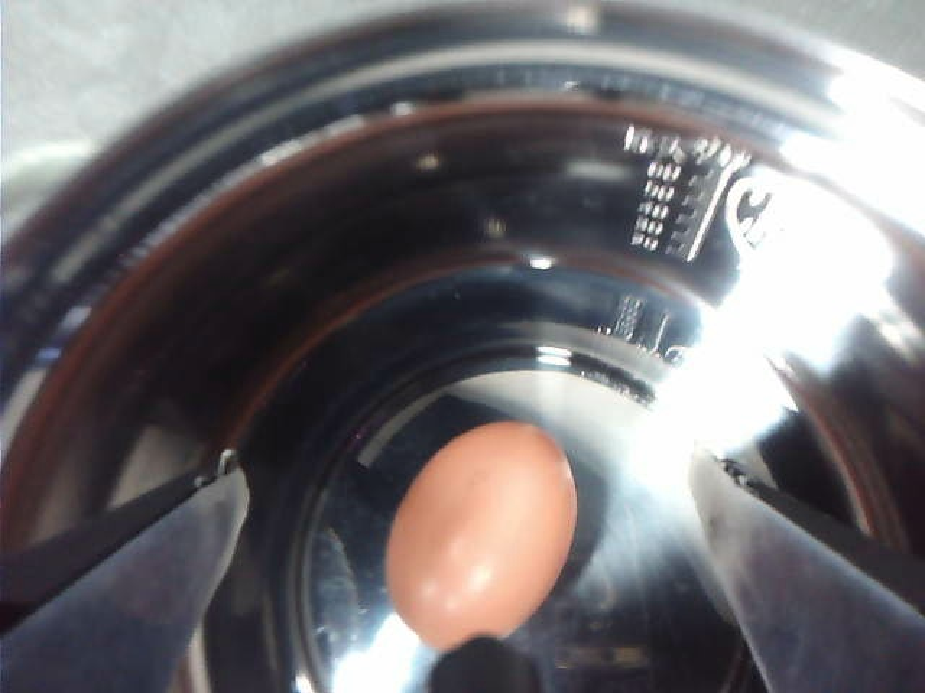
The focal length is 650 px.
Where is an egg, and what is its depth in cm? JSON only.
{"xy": [482, 530], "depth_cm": 14.8}
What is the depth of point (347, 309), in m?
0.195
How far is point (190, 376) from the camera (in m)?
0.169
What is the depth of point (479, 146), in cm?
16.1
